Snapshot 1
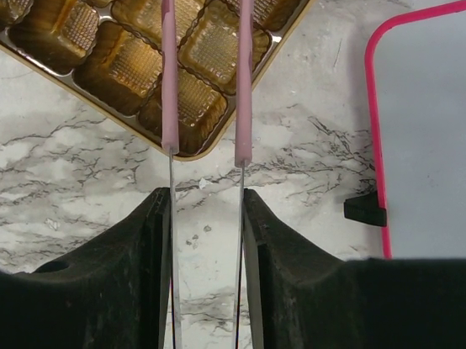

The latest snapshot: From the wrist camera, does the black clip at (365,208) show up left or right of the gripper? right
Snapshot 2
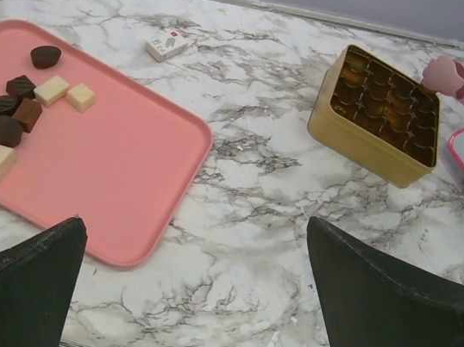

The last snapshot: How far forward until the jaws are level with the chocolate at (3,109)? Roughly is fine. about 23 centimetres
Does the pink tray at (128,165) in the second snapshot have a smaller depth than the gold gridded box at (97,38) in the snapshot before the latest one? no
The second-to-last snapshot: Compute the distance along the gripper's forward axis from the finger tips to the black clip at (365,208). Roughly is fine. about 5 centimetres
